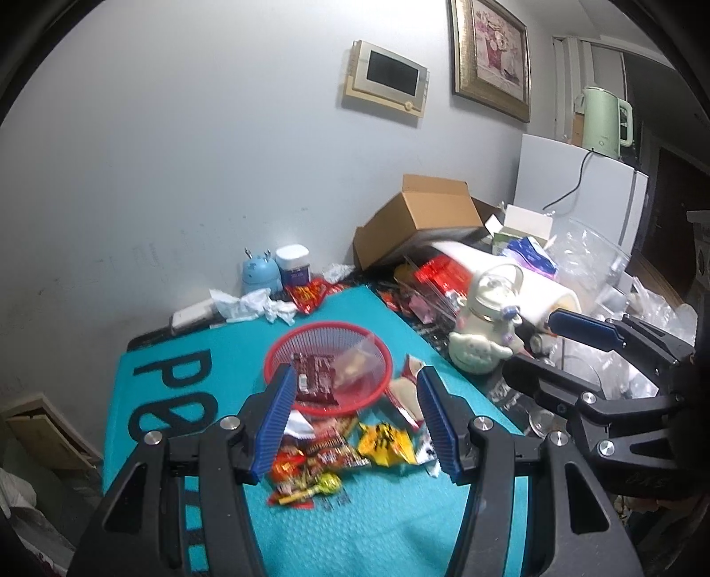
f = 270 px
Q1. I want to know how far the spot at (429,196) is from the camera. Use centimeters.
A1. About 53.7 cm from the camera.

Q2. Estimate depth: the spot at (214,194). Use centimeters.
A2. Approximately 46.9 cm.

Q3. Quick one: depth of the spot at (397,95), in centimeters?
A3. It's roughly 52.0 cm from the lens.

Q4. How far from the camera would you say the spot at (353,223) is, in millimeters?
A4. 674 mm from the camera.

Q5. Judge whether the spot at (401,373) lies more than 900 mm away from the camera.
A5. No.

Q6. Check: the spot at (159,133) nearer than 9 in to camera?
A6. No.

